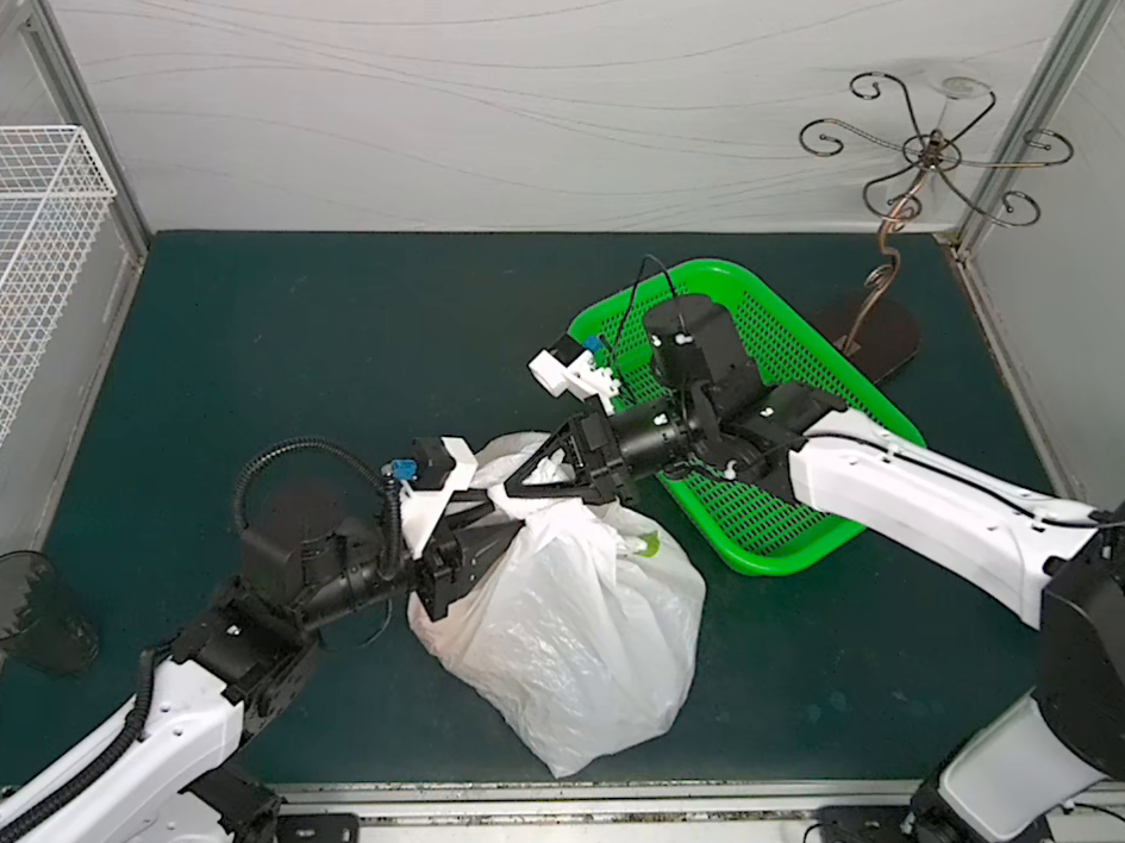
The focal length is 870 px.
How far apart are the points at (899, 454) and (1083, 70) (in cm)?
74.3
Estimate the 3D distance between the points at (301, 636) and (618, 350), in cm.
34.7
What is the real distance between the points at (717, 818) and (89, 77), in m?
1.058
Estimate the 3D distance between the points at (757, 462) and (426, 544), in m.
0.253
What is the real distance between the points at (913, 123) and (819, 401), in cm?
43.0
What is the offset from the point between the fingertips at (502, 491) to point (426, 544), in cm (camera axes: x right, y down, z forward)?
-5.6, 2.8, -6.5
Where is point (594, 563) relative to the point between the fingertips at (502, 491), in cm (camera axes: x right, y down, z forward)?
7.4, 5.1, -3.3
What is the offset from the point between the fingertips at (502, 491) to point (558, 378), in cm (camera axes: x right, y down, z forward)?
4.8, -9.3, 2.4
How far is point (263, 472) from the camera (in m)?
0.551
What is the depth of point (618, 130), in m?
1.150
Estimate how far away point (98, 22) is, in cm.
99.9
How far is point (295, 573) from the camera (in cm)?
59.2
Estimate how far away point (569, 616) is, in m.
0.717
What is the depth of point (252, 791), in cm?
67.3
